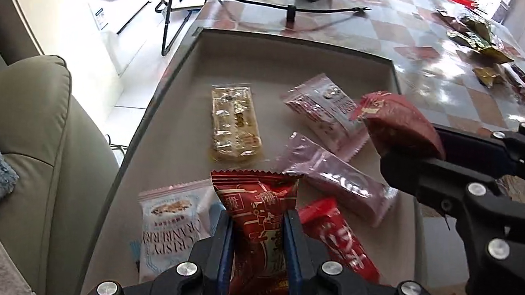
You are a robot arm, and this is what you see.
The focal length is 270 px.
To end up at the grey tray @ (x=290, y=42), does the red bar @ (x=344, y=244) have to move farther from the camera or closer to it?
farther
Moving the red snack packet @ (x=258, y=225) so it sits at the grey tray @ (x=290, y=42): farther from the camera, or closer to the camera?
farther
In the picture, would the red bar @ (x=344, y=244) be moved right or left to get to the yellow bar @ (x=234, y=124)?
left
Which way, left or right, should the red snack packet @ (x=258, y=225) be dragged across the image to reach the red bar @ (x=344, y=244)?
right
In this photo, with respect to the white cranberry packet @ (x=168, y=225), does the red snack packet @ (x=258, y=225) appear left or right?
right
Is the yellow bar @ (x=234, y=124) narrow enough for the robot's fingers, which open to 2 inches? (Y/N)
Y
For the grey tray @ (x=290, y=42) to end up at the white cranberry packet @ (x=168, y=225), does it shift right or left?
left
